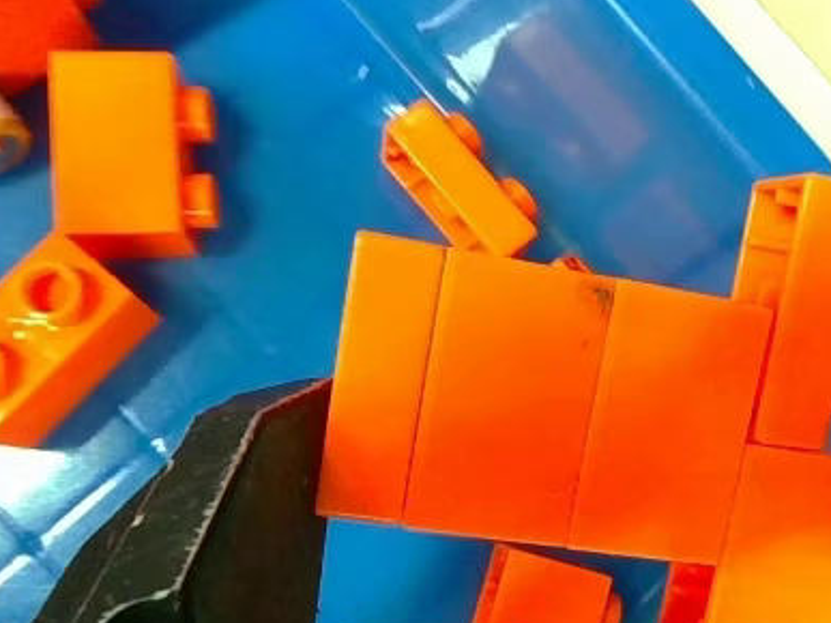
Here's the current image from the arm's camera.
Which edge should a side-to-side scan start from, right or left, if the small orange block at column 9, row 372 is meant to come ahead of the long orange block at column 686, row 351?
left
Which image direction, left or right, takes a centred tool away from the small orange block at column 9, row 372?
right
